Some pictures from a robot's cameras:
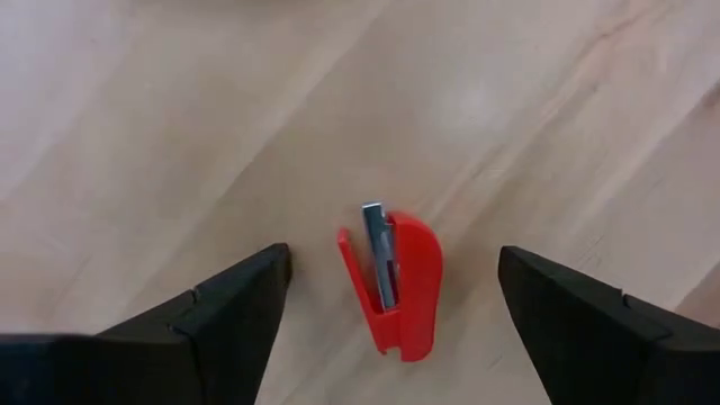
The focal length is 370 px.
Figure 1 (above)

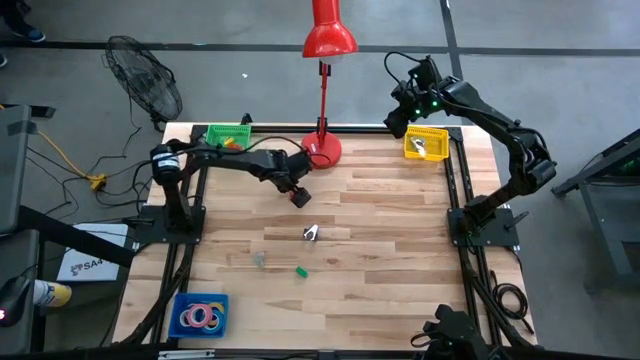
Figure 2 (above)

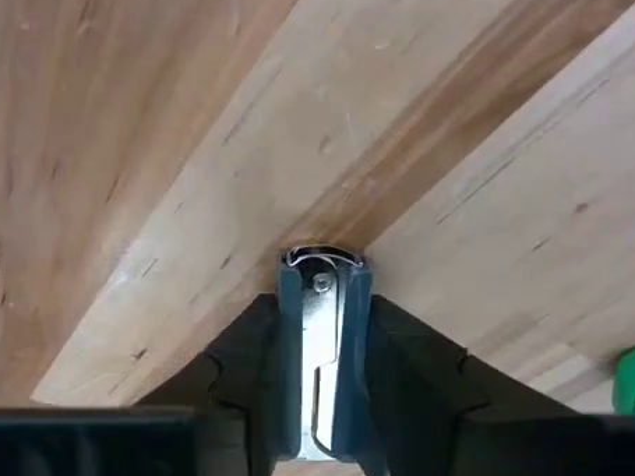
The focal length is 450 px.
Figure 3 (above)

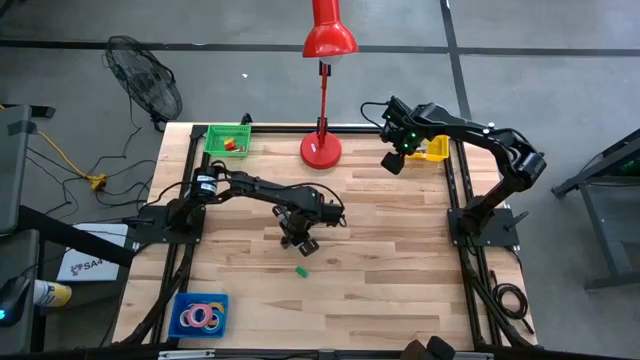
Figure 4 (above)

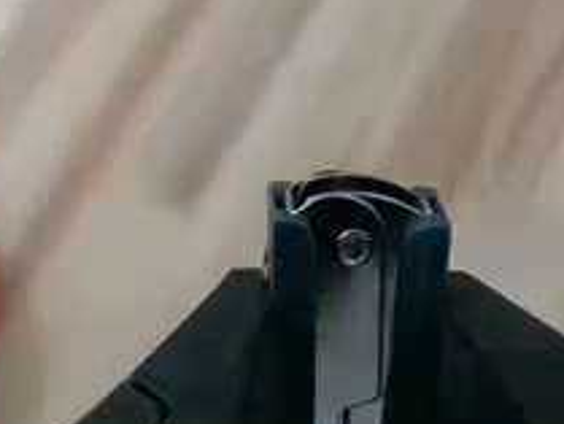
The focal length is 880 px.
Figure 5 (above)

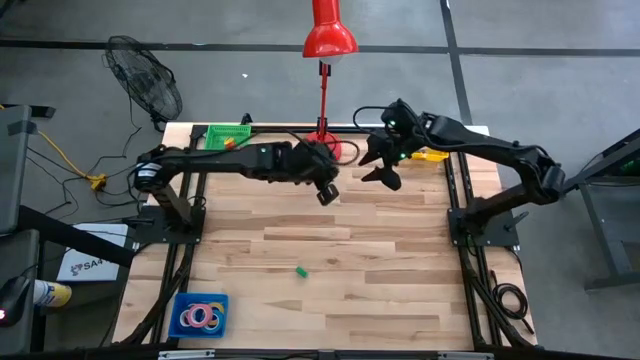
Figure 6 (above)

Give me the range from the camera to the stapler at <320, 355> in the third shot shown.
Estimated at 0.105 m.

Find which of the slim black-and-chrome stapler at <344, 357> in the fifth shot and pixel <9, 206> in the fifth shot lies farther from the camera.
Pixel <9, 206> in the fifth shot is farther.

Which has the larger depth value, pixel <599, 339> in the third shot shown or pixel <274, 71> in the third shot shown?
Farther: pixel <599, 339> in the third shot shown

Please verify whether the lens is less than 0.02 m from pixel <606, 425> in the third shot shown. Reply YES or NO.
NO

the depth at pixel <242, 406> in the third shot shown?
Depth: 0.059 m.

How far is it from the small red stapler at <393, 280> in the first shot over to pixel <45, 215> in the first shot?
I get 0.093 m.

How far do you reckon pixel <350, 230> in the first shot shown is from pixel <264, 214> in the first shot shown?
Somewhere around 0.024 m.

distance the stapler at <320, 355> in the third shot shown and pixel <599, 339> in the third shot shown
Just about 0.083 m.

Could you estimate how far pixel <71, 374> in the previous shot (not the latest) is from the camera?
Depth: 0.328 m.

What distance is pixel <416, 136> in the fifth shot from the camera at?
Maybe 0.366 m.

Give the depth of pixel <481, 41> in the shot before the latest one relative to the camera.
The depth is 0.384 m.

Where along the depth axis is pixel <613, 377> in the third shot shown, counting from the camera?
0.147 m, roughly.

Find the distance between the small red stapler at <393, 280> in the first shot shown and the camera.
0.093 m or so.

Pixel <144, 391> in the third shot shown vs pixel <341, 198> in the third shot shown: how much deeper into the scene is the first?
About 0.039 m further away.

